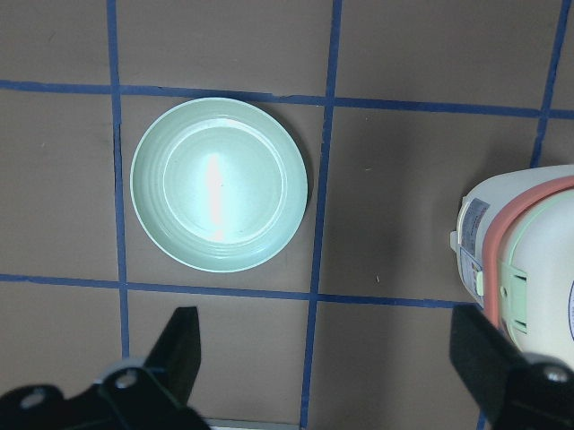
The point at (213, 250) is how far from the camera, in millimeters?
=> Its depth is about 506 mm.
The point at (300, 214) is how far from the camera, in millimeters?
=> Its depth is about 491 mm.
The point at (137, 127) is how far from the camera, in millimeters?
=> Its depth is about 479 mm.
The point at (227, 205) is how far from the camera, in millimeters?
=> Its depth is about 495 mm.
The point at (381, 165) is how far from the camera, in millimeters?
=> Its depth is about 485 mm.
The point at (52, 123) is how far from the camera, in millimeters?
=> Its depth is about 479 mm.
